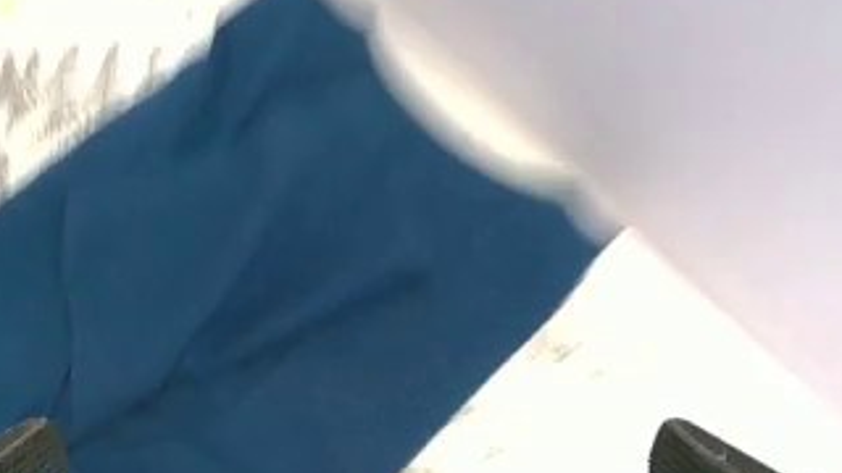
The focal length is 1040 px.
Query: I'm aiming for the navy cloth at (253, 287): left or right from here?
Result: left
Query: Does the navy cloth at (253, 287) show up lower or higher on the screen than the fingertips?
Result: higher
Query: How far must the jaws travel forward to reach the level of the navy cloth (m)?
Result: 0.228
